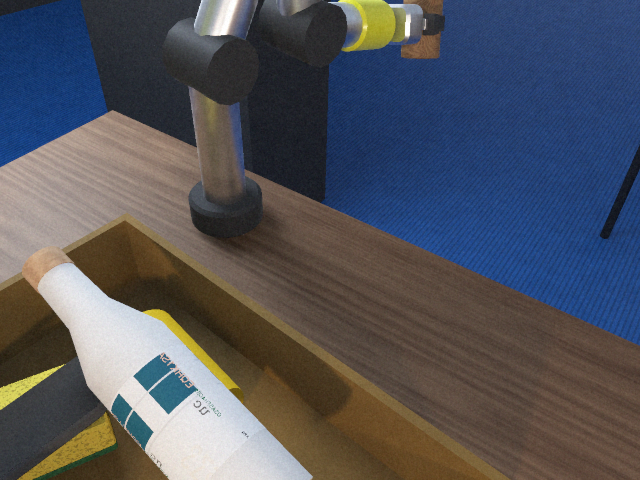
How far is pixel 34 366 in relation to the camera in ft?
1.66

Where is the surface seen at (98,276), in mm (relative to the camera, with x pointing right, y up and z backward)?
(-204, -34, -548)

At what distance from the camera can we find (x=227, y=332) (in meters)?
0.52

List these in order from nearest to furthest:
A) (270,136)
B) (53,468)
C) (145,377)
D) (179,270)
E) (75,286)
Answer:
(145,377), (75,286), (53,468), (179,270), (270,136)

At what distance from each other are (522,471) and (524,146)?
2.10 meters

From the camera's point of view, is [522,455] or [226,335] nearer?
[522,455]

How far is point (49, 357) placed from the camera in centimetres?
51.4

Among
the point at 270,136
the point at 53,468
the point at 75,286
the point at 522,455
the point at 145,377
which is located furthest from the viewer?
the point at 270,136

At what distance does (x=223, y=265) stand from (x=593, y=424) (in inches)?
14.36

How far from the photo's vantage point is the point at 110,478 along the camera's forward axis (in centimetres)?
43.4

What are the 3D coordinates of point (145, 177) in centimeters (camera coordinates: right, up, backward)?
(-21.1, 7.6, -71.8)

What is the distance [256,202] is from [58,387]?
285 millimetres

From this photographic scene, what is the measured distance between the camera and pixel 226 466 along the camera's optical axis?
330 mm

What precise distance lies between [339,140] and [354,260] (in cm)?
180.8

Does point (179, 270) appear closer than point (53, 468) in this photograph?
No

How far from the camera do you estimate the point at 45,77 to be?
8.958 feet

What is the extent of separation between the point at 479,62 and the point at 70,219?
2.65m

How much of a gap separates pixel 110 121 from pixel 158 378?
558 millimetres

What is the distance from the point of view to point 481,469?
36.9 cm

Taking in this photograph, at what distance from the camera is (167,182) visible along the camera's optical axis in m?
0.71

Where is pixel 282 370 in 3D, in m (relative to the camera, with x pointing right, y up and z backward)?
(-0.030, -0.106, -0.482)

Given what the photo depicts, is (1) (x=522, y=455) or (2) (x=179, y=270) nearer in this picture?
(1) (x=522, y=455)

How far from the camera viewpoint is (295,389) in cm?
48.3
